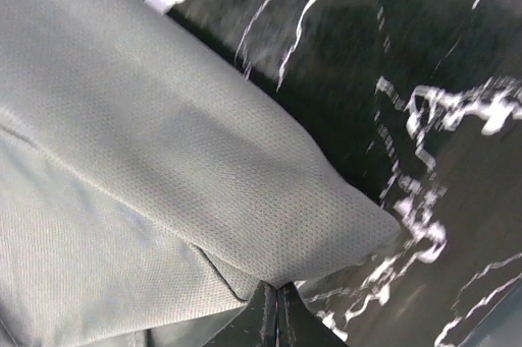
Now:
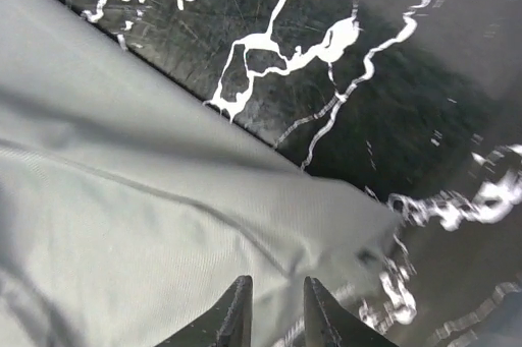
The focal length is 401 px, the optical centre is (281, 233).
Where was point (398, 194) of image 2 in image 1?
[427, 87]
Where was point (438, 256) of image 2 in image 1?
[479, 174]
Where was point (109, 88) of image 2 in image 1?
out of view
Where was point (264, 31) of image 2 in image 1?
out of view
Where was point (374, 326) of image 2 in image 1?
[393, 268]
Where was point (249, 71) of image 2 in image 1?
out of view
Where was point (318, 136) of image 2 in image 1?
[310, 6]
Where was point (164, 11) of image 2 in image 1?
out of view
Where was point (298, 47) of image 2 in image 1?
out of view
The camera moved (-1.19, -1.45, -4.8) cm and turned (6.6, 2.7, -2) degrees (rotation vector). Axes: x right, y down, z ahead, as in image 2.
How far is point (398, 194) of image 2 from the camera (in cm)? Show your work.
Match in image 1: (427, 87)
Lens distortion: small
Without the rotation = (427, 87) rotated by (-6.6, -2.7, 2) degrees = (405, 144)
Parallax in y = 144 - 194 = -50 px
Pixels from centre = 144 - 233 = -89 px
Depth = (focal length × move down - pixels from centre × move ahead) / parallax = (401 × (-1.45) - (-89) × (-4.8)) / (-50) = (-581.45 - 427.2) / (-50) = -1008.65 / (-50) = 20.2 cm
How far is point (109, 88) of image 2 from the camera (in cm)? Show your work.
Match in image 1: out of view, so can't triangulate
Estimated depth ≈ 19.0 cm
